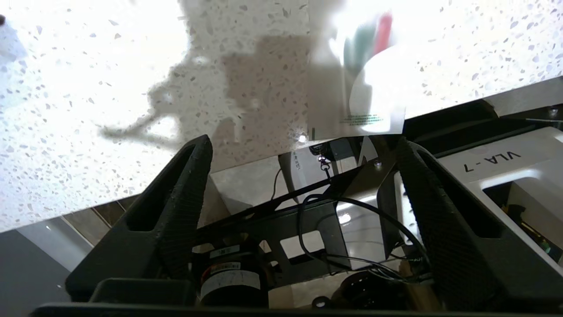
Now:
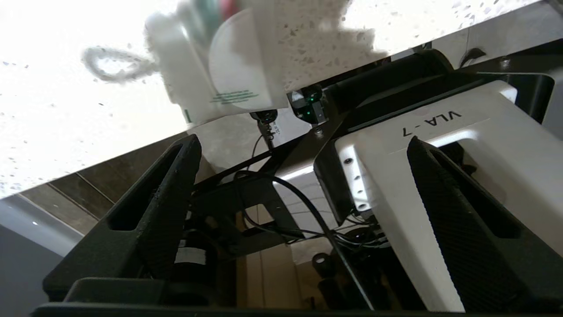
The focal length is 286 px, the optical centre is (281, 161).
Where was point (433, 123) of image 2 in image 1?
[494, 161]
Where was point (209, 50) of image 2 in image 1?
[355, 77]
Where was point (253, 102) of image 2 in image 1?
[376, 126]
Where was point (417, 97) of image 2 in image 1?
[472, 138]
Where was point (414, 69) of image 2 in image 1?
[461, 113]
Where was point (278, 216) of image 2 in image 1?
[330, 244]
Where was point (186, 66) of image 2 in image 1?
[329, 89]
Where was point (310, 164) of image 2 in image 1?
[374, 193]
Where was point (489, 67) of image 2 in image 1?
[537, 115]
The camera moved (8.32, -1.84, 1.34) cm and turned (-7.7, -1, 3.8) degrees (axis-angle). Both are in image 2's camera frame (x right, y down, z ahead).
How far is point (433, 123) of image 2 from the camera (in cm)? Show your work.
Match in image 1: (494, 161)
Lens distortion: small
With the camera's turn undone = (494, 161) rotated by (7.7, 1, -3.8) degrees = (503, 107)
Shift in x = 503 - 433 = 70 px
Pixels from centre = 503 - 281 = 222 px
Depth = (focal length × move right - pixels from centre × move ahead) / shift = (286 × 8.32 - 222 × 1.34) / 70 = (2379.52 - 297.48) / 70 = 2082.04 / 70 = 29.7 cm
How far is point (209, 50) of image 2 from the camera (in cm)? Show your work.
Match in image 1: (355, 77)
Lens distortion: small
With the camera's turn undone = (355, 77) rotated by (7.7, 1, -3.8) degrees = (357, 27)
Shift in x = 357 - 209 = 148 px
Pixels from centre = 357 - 281 = 76 px
Depth = (focal length × move right - pixels from centre × move ahead) / shift = (286 × 8.32 - 76 × 1.34) / 148 = (2379.52 - 101.84) / 148 = 2277.68 / 148 = 15.4 cm
